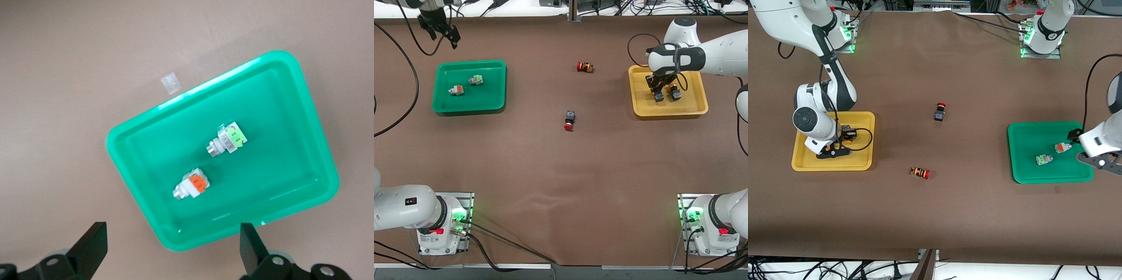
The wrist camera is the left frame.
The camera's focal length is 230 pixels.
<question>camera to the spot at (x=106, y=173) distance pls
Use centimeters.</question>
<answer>42.9</answer>
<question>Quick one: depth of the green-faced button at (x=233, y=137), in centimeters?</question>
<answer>35.8</answer>
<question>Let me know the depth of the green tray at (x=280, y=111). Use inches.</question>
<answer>14.6</answer>
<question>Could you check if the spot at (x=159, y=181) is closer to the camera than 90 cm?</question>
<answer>yes</answer>
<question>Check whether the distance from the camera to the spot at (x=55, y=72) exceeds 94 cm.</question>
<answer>no</answer>
